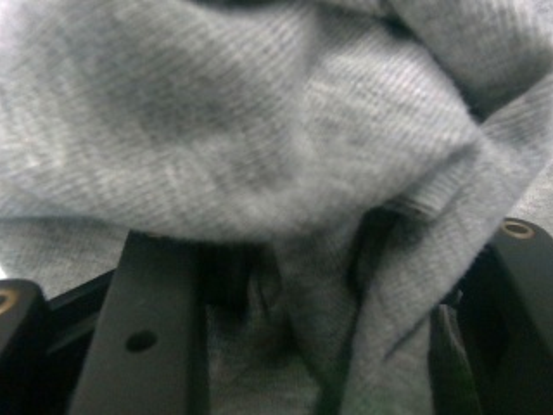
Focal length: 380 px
How far away from the viewer does the point at 11,325 sit, in centimeters?
=> approximately 6.1 centimetres
Ranking the point at 543,210 and the cloth at pixel 230,130 by distance from the camera, which comes out farther?
=> the point at 543,210
How much is the distance from the cloth at pixel 230,130 to the point at 190,123, in centimeters?
=> approximately 0.7 centimetres
What's the camera's distance to the point at 488,185, in centimeters?
=> approximately 7.0 centimetres
